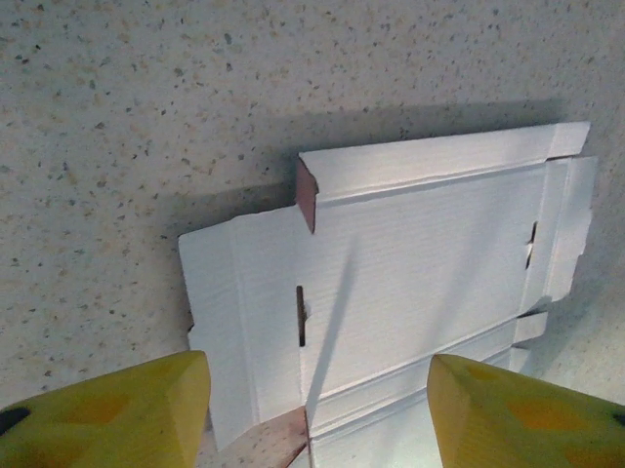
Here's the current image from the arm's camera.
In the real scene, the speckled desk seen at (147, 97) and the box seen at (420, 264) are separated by 18.5 cm, point to point.
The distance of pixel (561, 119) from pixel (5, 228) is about 34.5 cm.
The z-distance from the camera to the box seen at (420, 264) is 25.1 cm.
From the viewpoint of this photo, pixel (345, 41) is 19.2 cm away.
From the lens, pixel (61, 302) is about 16.2 cm away.
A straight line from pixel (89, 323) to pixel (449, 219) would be 21.5 cm long.
